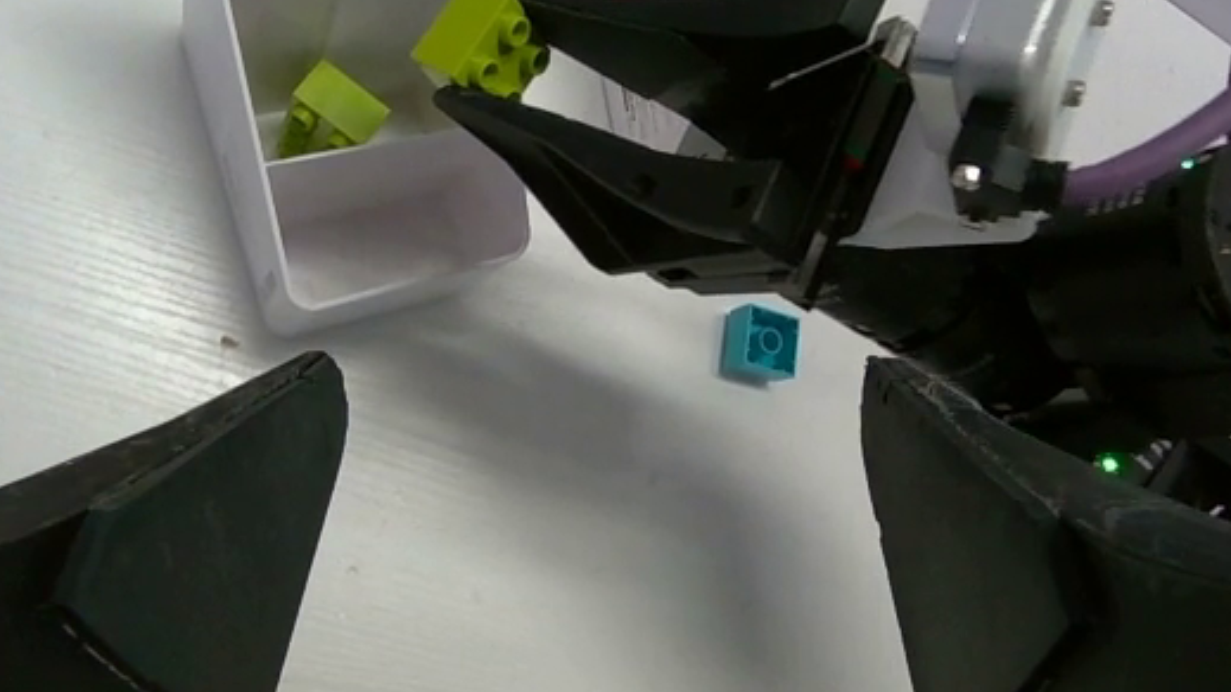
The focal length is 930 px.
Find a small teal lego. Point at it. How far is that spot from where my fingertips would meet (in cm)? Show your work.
Where the fingertips would meet: at (598, 376), depth ≈ 14.9 cm
Small teal lego: at (757, 332), depth ≈ 47.3 cm
Ahead = object depth - fingertip depth = 47.3 - 14.9 = 32.4 cm
Right of the fingertips ≈ 6.9 cm
Down from the fingertips ≈ 1.4 cm
Straight-line distance = sqrt(ahead^2 + right^2 + down^2) = sqrt(32.4^2 + 6.9^2 + 1.4^2) = 33.2 cm
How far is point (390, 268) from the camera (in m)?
0.408
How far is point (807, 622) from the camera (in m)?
0.468
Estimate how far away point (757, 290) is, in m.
0.265
